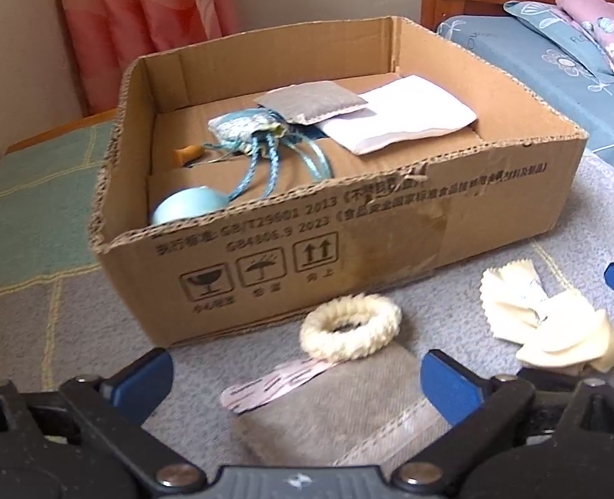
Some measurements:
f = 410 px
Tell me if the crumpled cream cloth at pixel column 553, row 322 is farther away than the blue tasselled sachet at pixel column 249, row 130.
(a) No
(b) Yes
(a)
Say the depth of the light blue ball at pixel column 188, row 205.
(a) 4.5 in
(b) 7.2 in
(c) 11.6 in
(b)
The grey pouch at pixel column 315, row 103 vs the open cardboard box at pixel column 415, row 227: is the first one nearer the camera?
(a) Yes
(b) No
(b)
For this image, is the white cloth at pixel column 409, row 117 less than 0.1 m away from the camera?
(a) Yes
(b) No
(b)
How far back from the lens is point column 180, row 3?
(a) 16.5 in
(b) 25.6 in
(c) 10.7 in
(b)
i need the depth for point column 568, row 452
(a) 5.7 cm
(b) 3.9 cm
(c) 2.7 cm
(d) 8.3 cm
(a)
